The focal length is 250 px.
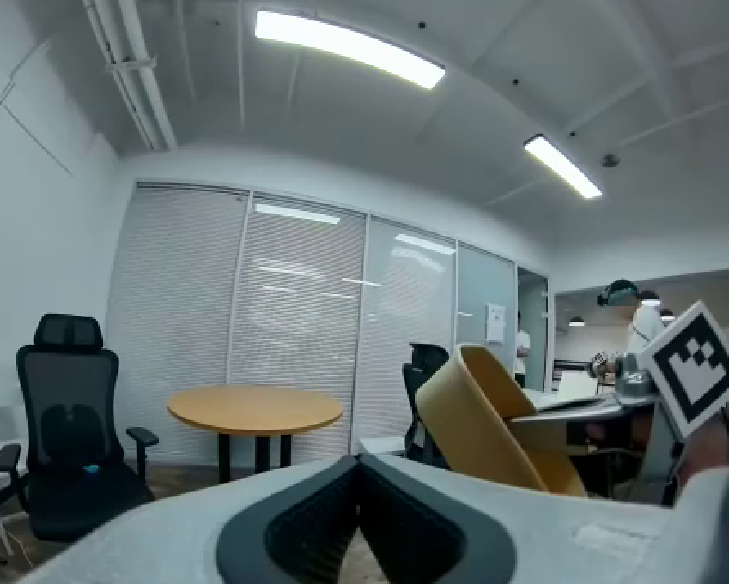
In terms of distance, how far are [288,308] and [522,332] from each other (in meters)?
3.26

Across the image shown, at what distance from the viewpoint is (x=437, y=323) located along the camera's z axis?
2.56 meters

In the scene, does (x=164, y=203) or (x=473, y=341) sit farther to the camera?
(x=473, y=341)

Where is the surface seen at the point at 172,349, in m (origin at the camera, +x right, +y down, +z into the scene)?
(-1.529, 0.401, 1.633)

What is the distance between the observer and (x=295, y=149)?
7.642ft

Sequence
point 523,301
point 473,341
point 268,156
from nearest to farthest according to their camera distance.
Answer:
point 268,156 → point 473,341 → point 523,301

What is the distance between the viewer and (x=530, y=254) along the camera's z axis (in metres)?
3.48

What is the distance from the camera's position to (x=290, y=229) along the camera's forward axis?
2.17m

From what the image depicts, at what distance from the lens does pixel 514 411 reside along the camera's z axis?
0.20 meters

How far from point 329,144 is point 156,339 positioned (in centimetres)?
244.3

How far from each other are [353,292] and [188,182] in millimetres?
1805

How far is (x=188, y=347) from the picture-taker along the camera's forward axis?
1.69 metres

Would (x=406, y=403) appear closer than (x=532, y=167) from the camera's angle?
Yes

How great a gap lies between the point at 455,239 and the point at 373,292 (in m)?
1.27

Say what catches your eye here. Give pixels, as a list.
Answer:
- tub (497, 421)

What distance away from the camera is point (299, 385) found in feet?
6.40

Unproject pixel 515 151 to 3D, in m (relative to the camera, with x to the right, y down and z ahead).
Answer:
(1.918, -1.888, 2.780)

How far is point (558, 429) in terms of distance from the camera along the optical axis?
0.448 ft
